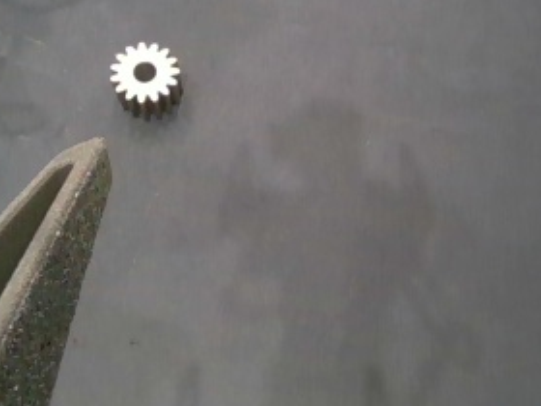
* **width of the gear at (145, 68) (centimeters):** 4
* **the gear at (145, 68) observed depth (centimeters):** 40
